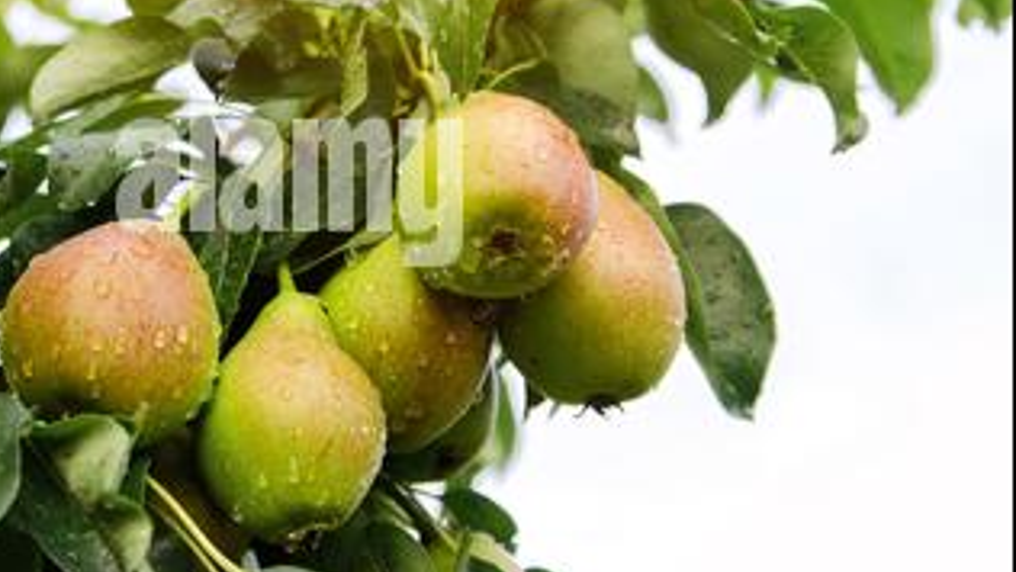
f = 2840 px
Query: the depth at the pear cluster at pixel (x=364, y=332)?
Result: 947 millimetres
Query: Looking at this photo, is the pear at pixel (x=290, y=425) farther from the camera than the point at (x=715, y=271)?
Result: no
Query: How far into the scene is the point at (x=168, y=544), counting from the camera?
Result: 934 millimetres
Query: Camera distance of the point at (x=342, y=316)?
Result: 953 millimetres
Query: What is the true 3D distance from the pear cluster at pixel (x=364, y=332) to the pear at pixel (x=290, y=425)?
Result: 56 millimetres
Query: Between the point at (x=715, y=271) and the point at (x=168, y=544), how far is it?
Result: 248 millimetres
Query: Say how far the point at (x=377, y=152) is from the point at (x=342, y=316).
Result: 69 millimetres
